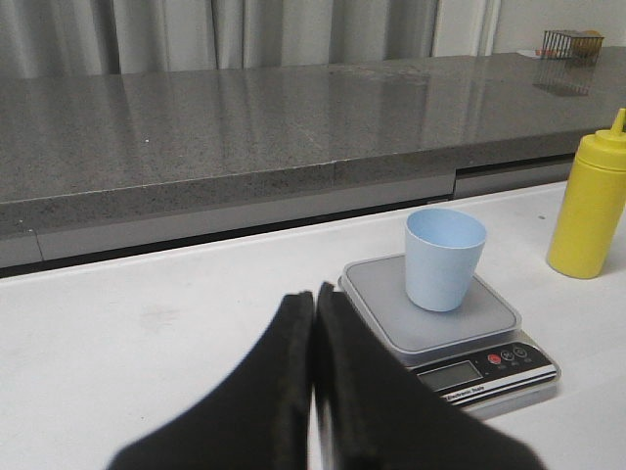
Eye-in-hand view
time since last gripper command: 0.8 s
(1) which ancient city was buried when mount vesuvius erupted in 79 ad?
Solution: pompeii was buried by the eruption of vesuvius in 79 ad.
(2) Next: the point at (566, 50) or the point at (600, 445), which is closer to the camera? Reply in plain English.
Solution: That's the point at (600, 445).
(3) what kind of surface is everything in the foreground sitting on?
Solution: a white tabletop
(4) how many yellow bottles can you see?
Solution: just one
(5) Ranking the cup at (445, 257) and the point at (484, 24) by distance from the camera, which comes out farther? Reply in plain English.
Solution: The point at (484, 24) is further.
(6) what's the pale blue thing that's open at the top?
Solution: a cup
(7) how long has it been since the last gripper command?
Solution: it's been 0.8 s since the last gripper command.
